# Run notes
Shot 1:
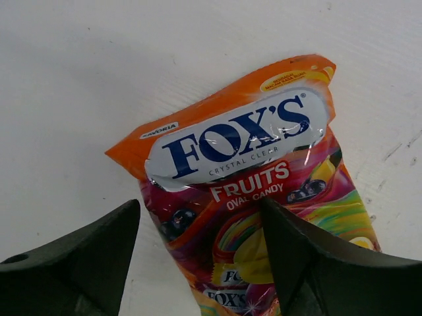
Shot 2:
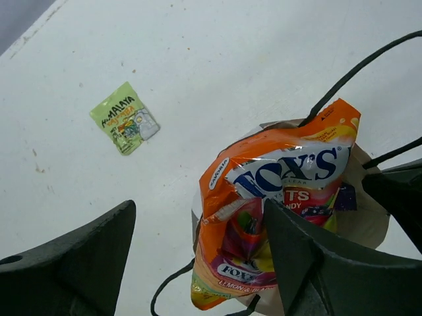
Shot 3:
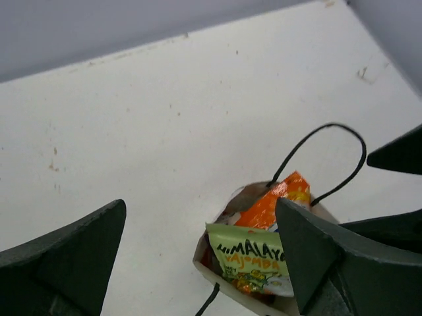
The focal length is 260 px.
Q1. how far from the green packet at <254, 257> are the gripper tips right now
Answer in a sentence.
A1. It measures 13.3 cm.

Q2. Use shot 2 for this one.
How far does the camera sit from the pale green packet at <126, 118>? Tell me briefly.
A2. Close to 43.6 cm.

